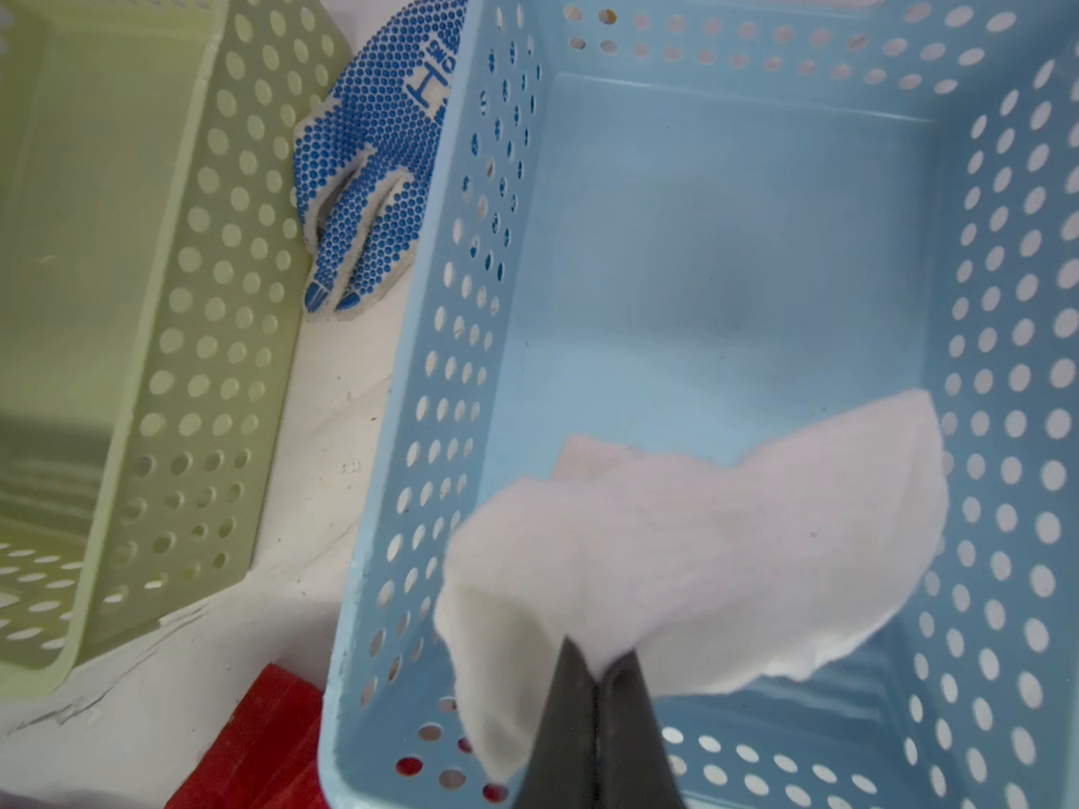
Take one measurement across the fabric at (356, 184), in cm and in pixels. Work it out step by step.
True size ≈ 14.4 cm
Edges: (329, 313), (393, 17)
Apparent size = √((393 − 329)² + (313 − 17)²) = 303 px
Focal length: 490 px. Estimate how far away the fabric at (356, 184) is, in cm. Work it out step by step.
Depth = focal length × true size ÷ apparent size = 490 × 14.4 ÷ 303 = 23.3 cm
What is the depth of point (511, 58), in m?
0.195
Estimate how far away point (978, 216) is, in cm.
19.8
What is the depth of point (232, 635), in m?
0.241
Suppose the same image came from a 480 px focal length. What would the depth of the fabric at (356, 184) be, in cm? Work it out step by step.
Depth = focal length × true size ÷ apparent size = 480 × 14.4 ÷ 303 = 22.8 cm
